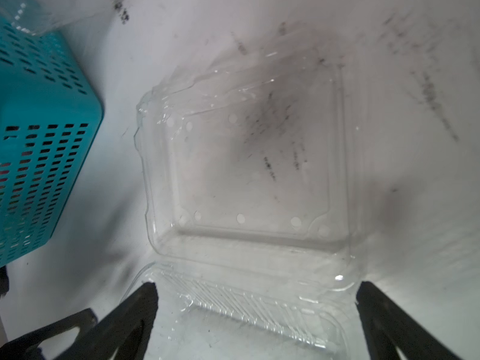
How far forward until the jaws are level with the teal basket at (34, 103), in cm? Return JSON.
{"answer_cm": 11.6}
need to line the fingers up with the teal basket, which way, left or right? Return JSON.
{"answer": "left"}
Q: Based on the wrist camera image, which vertical direction must the end effector shift to point directly at the teal basket? Return JSON.
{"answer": "up"}
